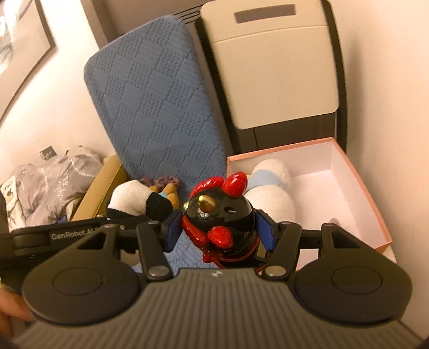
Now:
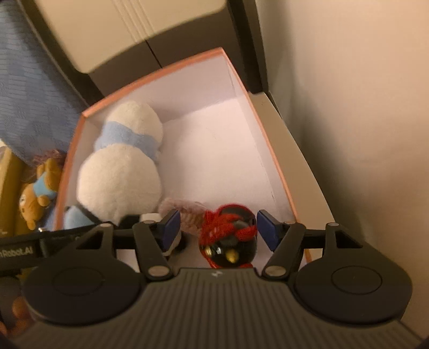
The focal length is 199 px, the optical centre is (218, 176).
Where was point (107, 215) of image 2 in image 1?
hidden
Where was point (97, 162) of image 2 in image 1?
[268, 193]
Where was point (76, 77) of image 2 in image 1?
[230, 128]
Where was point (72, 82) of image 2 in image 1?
[226, 129]
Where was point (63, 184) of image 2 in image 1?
hidden
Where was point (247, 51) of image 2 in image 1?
[340, 139]
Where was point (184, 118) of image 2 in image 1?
[298, 178]
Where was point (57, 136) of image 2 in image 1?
[190, 165]
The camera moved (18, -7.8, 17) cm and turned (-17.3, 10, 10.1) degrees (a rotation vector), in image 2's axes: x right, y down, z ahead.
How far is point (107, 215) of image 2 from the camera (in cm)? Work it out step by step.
Same point in image 1: hidden, so can't triangulate
Estimated depth ~ 21.3 cm
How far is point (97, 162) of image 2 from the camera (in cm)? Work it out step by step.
Same point in image 1: (268, 193)
Lens distortion: too large to triangulate
Estimated depth ~ 21.9 cm
